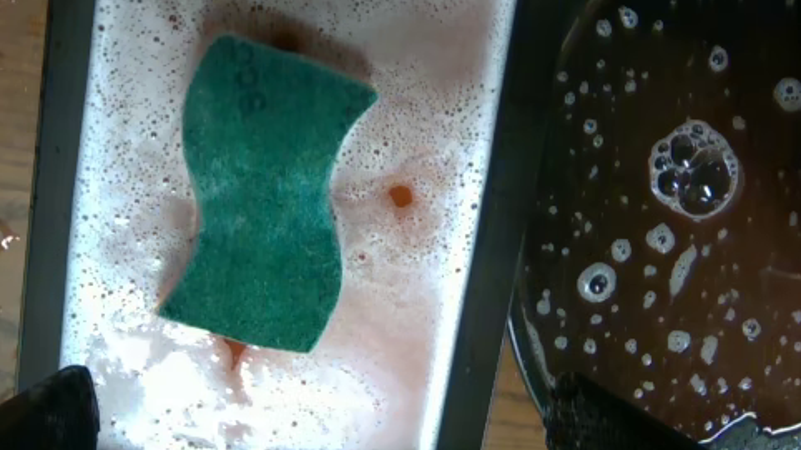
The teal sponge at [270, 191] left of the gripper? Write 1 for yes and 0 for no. 1
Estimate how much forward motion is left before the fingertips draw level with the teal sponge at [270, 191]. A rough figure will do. 12cm.
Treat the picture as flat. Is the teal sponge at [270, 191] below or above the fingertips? Above.
